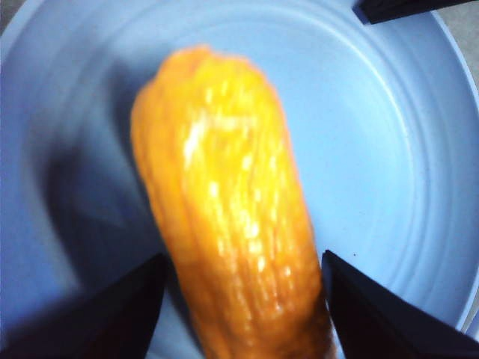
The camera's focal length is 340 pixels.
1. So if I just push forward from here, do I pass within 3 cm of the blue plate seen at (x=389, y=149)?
No
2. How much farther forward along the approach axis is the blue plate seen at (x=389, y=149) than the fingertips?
Still 0.064 m.
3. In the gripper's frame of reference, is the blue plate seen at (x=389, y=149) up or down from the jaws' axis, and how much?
It's 0.024 m up in the gripper's frame.
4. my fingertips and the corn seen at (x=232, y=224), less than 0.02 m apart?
No
